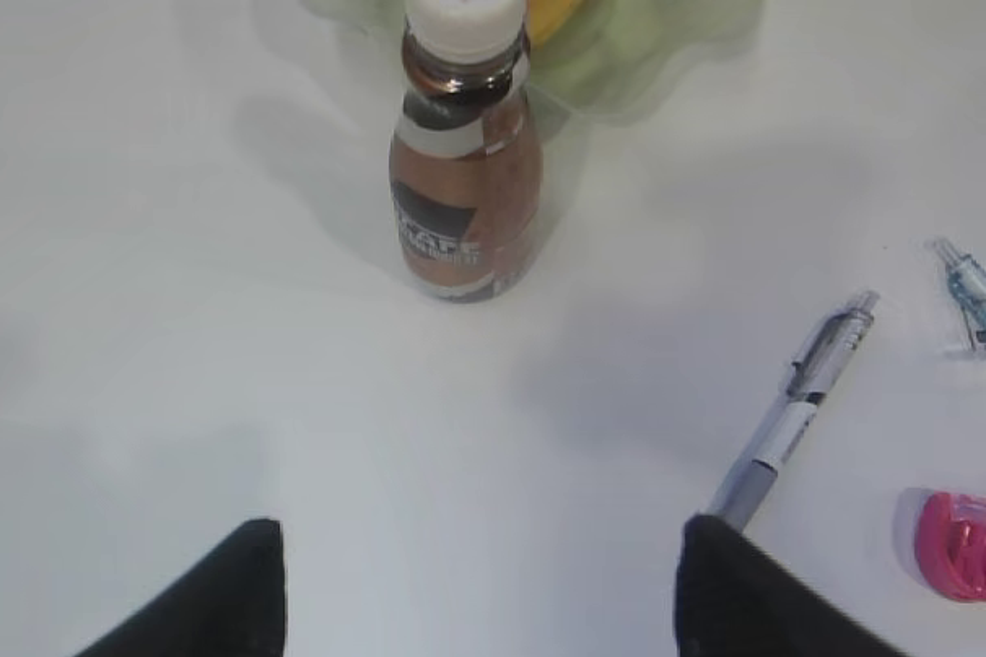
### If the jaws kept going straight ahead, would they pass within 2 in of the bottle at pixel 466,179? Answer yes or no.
Yes.

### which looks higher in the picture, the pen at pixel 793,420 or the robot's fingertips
The pen at pixel 793,420.

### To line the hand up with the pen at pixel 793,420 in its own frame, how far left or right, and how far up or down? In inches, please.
Right 5.2 in, then down 2.7 in.

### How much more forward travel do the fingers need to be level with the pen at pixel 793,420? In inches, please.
About 7.9 in.

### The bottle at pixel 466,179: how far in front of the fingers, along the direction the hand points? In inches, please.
About 6.6 in.

